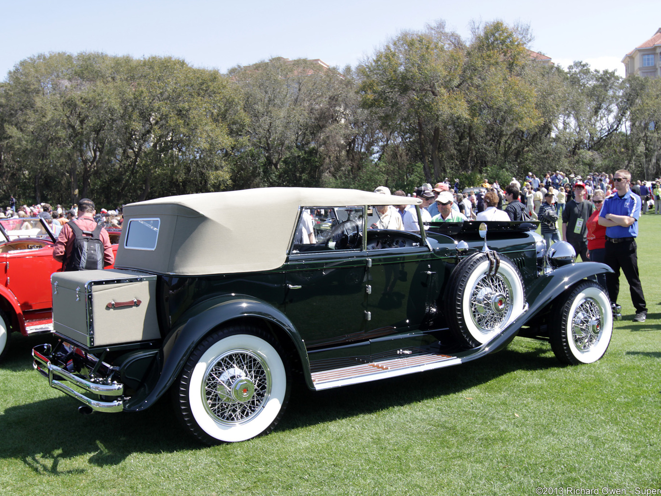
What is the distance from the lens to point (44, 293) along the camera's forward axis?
641 centimetres

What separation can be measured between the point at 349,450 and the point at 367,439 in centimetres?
21

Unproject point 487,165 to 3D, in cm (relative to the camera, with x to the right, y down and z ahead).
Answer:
(1215, -638, 4092)

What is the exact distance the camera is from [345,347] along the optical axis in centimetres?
443

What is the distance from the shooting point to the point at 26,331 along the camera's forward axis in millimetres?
6077

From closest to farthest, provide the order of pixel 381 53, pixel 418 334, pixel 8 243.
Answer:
1. pixel 418 334
2. pixel 8 243
3. pixel 381 53

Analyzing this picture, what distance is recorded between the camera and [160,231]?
13.4 feet

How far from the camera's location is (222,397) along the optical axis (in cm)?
372

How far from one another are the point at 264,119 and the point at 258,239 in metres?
40.4

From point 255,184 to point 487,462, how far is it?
4226cm

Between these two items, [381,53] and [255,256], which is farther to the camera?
[381,53]

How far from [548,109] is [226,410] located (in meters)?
40.5

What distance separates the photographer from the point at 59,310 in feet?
13.4

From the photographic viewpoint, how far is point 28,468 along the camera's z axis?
3504 mm

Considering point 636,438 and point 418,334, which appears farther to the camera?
point 418,334

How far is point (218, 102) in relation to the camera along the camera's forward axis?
3785cm

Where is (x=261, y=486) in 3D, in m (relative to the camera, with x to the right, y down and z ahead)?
(-0.42, 1.45, 3.20)

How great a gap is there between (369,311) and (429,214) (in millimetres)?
4219

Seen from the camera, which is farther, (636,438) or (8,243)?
(8,243)

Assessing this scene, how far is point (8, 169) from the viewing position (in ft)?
142

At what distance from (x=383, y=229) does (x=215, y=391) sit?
256cm

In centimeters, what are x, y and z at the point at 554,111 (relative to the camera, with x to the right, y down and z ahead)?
(1648, -1008, 3910)

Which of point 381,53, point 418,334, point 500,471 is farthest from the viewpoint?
point 381,53
